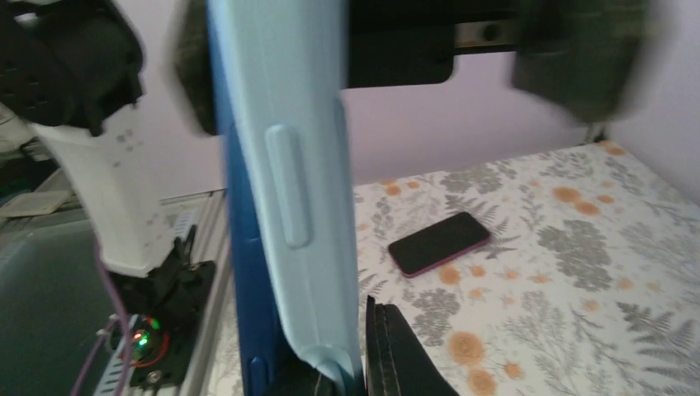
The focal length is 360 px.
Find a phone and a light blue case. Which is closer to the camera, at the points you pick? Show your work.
Phone: at (456, 235), depth ≈ 54.1 cm
Light blue case: at (283, 36), depth ≈ 4.9 cm
Depths: 4.9 < 54.1
Closer to the camera: light blue case
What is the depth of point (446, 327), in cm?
43.9
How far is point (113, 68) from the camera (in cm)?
26.8
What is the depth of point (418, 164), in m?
0.74
